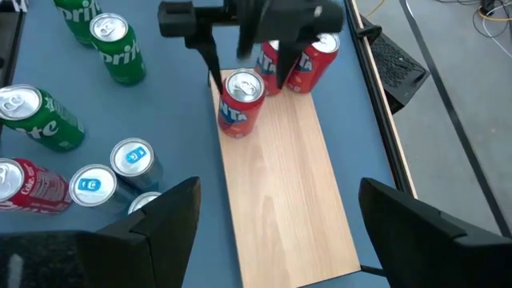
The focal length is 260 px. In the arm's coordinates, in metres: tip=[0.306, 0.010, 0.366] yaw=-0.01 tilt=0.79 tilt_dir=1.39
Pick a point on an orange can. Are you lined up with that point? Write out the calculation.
Orange can: at (241, 105)
Where the gripper would land, going straight down: (229, 242)
Error right in the picture ≈ -0.002 m
Error up in the picture ≈ 0.169 m
Picture right, in the arm's axes = (cos(yaw), sin(yaw)) = (cos(-0.01), sin(-0.01)) = (1.000, -0.010)
Picture up, in the arm's axes = (-sin(yaw), cos(yaw)) = (0.010, 1.000)
Move = error right × picture right + error up × picture up = -0.002 × (1.000, -0.010) + 0.169 × (0.010, 1.000) = (0.000, 0.169) m
Goal = tip + move = (0.306, 0.010) + (0.000, 0.169) = (0.306, 0.179) m
Distance to move = √(0.000² + 0.169²) = 0.169 m
Lined up (within 0.02 m)? 0.169 ≥ 0.02, so no
